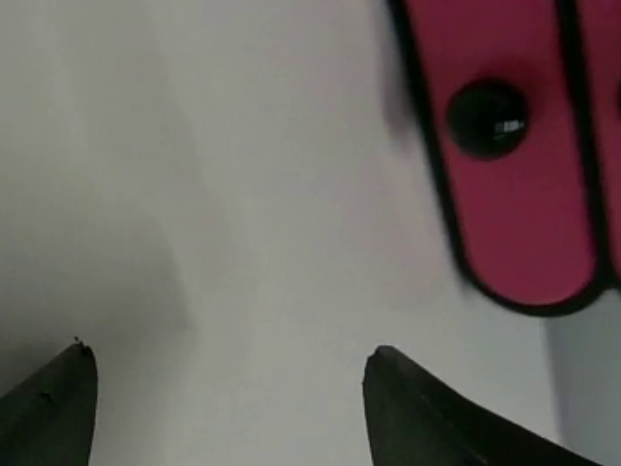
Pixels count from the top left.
(1) Pixel (89,75) further away than pixel (23,419)? (Y/N)
Solution: Y
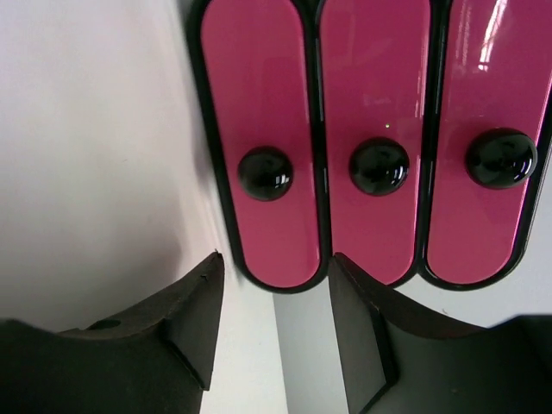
(2) Pixel (97,335) further away than pixel (78,238)? (Y/N)
Solution: N
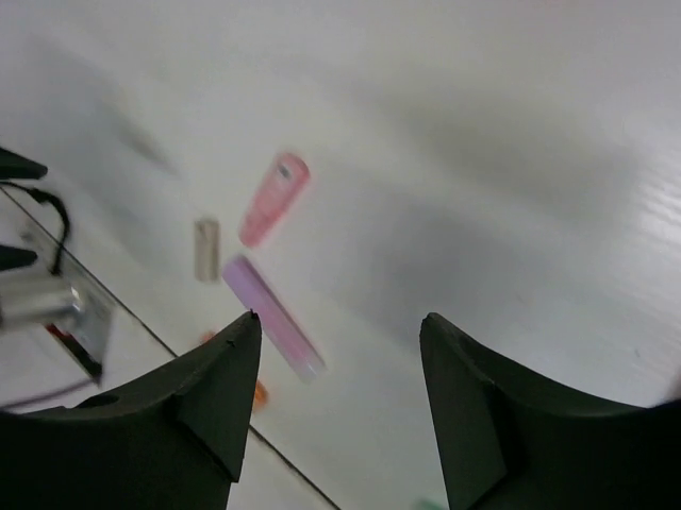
(3) Pixel (77,279) further away than pixel (229,237)? (Y/N)
Solution: Y
